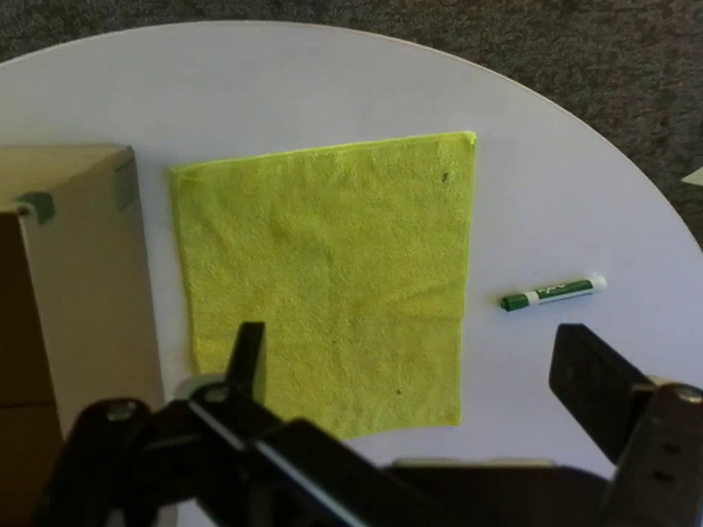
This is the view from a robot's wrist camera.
real distance the marker near column 553, row 292 to the cloth near column 330, row 263	26.2cm
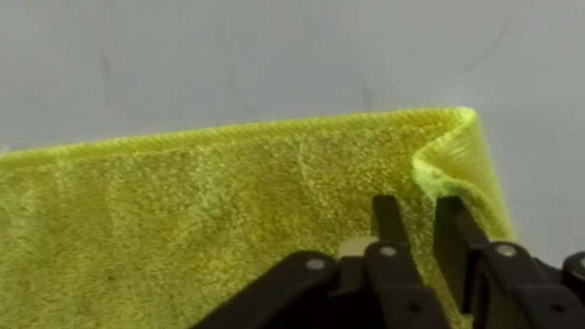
real distance the cloth near column 90, row 239 to the surface at column 171, row 82	6.6cm
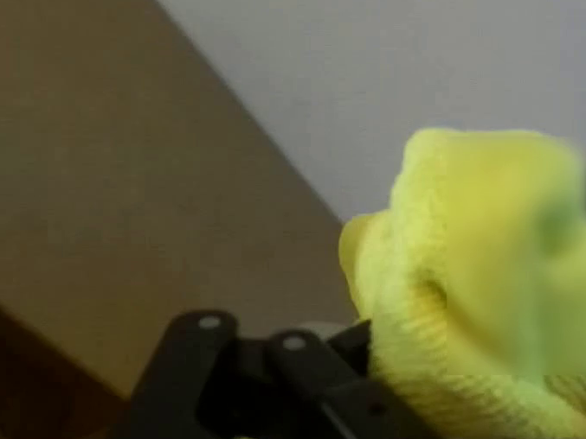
real distance the cloth near column 504, row 269 to the box near column 44, row 97	25.7cm
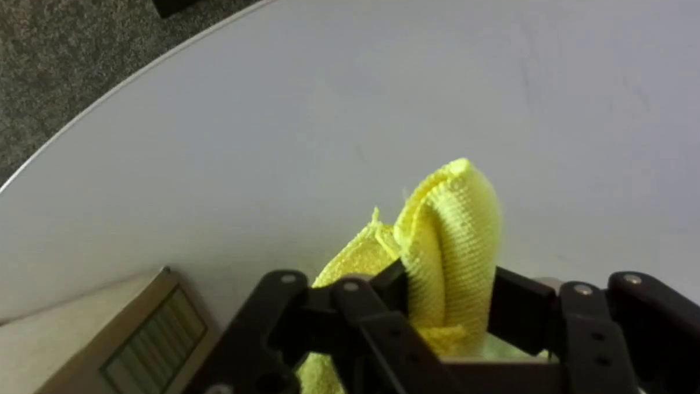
real distance the cloth near column 463, row 242 to the surface at column 409, row 128	10.4cm
